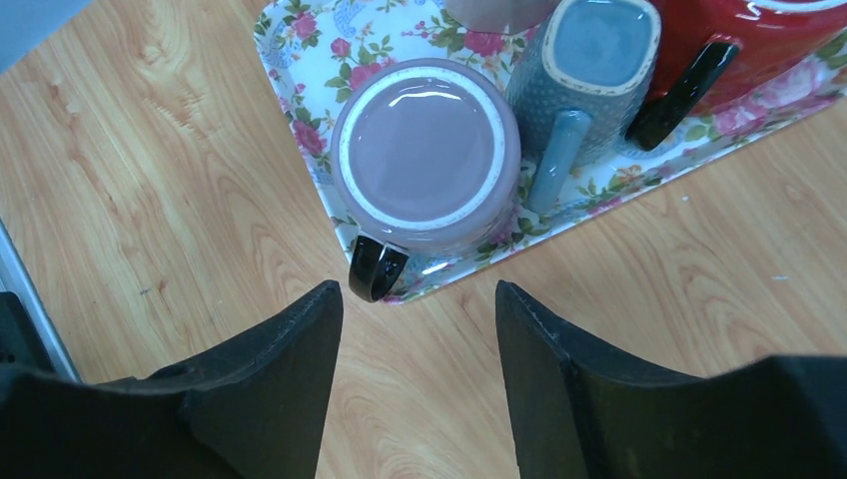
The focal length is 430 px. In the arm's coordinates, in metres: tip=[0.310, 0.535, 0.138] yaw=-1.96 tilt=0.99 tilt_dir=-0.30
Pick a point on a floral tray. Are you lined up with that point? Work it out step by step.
Floral tray: pixel (328, 42)
Spot straight below the gripper: (435, 287)
Gap right in the image ~ -0.070 m
Gap up in the image ~ 0.161 m
Image right, in the arm's axes = (cos(yaw), sin(yaw)) = (cos(-1.96), sin(-1.96)) = (-0.379, -0.925)
Image up, in the arm's axes = (-sin(yaw), cos(yaw)) = (0.925, -0.379)
Move = gap right * image right + gap up * image up = -0.070 * (-0.379, -0.925) + 0.161 * (0.925, -0.379) = (0.175, 0.004) m
Target = tip + move = (0.310, 0.535) + (0.175, 0.004) = (0.485, 0.539) m
Distance to move = sqrt(0.175**2 + 0.004**2) = 0.175 m
Lined up (within 0.02 m)? 0.175 >= 0.02, so no
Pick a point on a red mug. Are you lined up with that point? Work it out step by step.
Red mug: pixel (736, 42)
Spot straight below the gripper: (435, 287)
Gap right in the image ~ 0.132 m
Gap up in the image ~ 0.098 m
Image right, in the arm's axes = (cos(yaw), sin(yaw)) = (cos(-1.96), sin(-1.96)) = (-0.379, -0.925)
Image up, in the arm's axes = (-sin(yaw), cos(yaw)) = (0.925, -0.379)
Move = gap right * image right + gap up * image up = 0.132 * (-0.379, -0.925) + 0.098 * (0.925, -0.379) = (0.041, -0.159) m
Target = tip + move = (0.310, 0.535) + (0.041, -0.159) = (0.351, 0.376) m
Distance to move = sqrt(0.041**2 + (-0.159)**2) = 0.164 m
Lined up (within 0.02 m)? 0.164 >= 0.02, so no
